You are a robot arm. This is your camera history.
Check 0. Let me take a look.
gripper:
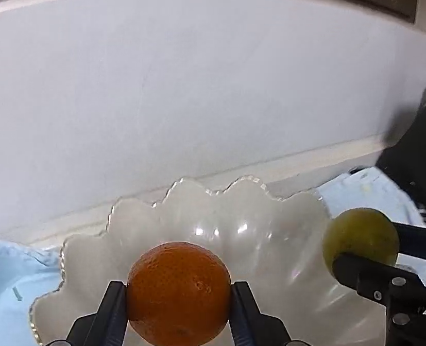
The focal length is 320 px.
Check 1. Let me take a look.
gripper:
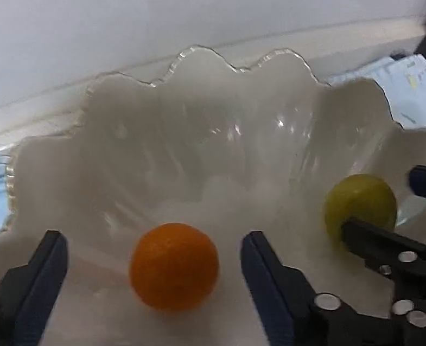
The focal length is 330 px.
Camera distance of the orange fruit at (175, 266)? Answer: 0.15 metres
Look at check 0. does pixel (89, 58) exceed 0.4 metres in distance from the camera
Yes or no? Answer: No
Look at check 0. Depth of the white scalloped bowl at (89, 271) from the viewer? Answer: 0.22 metres
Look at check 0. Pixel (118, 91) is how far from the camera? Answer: 0.23 metres
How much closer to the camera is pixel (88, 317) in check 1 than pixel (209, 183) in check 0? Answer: 0.18 metres
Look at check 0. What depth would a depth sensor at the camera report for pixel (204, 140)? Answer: 0.30 metres
